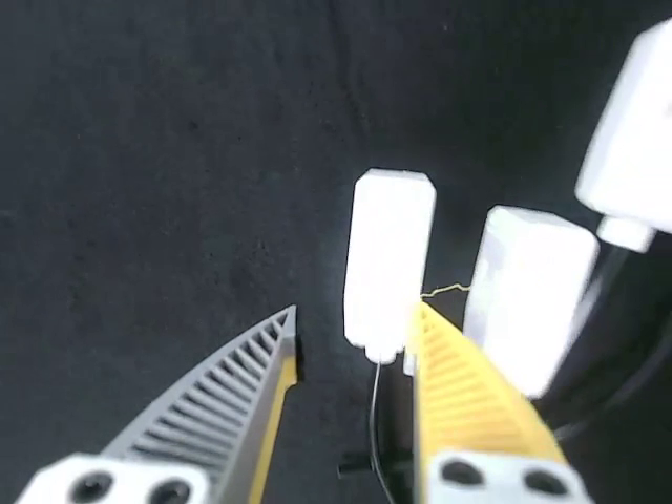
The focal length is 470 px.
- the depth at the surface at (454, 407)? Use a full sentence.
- The range from the camera to the surface at (454, 407) is 3.7 in.
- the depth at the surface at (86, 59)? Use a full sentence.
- The range from the camera to the surface at (86, 59) is 6.7 in.
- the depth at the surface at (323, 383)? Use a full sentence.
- The range from the camera to the surface at (323, 383) is 7.3 in.
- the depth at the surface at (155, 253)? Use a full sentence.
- The range from the camera to the surface at (155, 253) is 7.3 in.
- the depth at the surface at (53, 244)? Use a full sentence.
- The range from the camera to the surface at (53, 244) is 7.5 in.
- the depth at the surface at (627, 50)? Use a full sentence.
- The range from the camera to the surface at (627, 50) is 5.6 in.
